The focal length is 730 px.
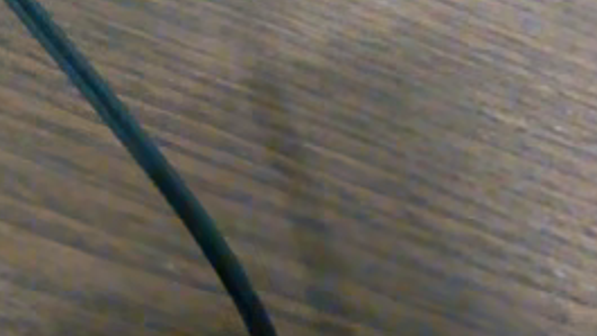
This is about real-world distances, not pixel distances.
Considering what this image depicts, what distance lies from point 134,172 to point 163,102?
0.014 meters

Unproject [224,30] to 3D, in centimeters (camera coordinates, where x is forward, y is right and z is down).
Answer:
(13.4, -1.4, -2.6)

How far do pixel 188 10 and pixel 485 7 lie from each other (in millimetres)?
59

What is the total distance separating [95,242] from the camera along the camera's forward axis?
11.8cm

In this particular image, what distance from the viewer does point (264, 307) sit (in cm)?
12.0

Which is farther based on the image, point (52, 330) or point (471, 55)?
point (471, 55)

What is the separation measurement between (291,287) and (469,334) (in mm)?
30

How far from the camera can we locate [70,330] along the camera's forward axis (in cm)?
11.3

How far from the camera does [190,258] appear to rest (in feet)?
0.394

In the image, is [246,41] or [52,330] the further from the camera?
[246,41]

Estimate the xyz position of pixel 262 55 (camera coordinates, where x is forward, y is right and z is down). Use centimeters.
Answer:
(13.4, -0.7, -2.1)

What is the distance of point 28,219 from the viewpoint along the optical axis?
0.384 feet

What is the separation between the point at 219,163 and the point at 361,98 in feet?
0.096

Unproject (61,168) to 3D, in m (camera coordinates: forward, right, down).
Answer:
(0.121, -0.040, 0.000)

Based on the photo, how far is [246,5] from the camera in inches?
5.39

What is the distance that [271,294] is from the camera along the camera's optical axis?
12.1 centimetres

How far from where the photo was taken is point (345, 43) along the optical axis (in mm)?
138

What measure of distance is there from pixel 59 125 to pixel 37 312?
31mm

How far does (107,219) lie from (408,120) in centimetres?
5.7

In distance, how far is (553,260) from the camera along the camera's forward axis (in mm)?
132
